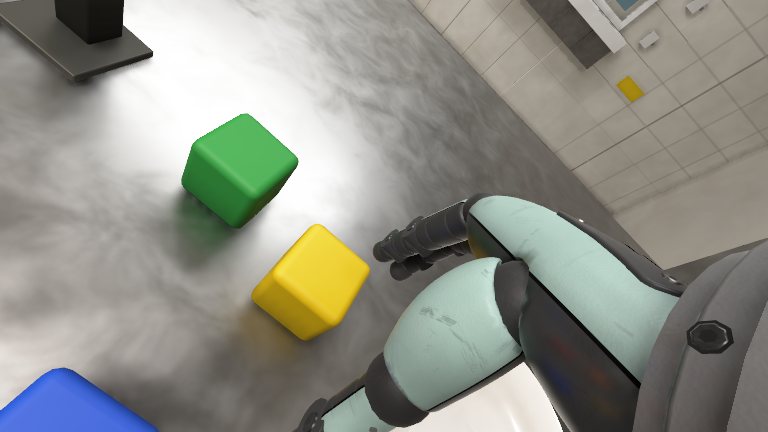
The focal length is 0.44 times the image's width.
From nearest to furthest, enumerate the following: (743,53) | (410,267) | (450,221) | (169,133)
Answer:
(450,221) < (410,267) < (169,133) < (743,53)

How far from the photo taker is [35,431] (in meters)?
0.15

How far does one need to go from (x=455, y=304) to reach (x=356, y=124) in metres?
0.44

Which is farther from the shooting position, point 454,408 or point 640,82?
point 640,82

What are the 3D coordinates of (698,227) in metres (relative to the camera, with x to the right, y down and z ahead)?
(2.332, 0.085, 2.611)

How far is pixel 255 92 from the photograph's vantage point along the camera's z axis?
41.1 centimetres

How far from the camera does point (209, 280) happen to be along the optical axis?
11.33 inches

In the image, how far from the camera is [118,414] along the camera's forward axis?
173 millimetres

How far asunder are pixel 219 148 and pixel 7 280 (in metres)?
0.15

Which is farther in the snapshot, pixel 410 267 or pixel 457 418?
pixel 457 418

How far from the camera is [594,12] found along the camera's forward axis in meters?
2.46

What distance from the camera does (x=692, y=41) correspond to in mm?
2476

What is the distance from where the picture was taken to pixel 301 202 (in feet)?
1.23

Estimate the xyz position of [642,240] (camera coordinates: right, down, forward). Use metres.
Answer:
(2.154, 0.204, 2.935)

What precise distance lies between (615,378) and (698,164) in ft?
12.70

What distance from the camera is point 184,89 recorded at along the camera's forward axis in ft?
1.18

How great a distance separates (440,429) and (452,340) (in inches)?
12.58

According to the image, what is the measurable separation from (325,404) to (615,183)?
12.631 feet

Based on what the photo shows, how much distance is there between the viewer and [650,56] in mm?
2615

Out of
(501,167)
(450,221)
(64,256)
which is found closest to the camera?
(450,221)

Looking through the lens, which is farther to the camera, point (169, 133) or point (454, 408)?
point (454, 408)

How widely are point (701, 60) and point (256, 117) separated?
132.51 inches

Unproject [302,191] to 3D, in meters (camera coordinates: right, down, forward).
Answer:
(-0.089, -0.027, 0.384)
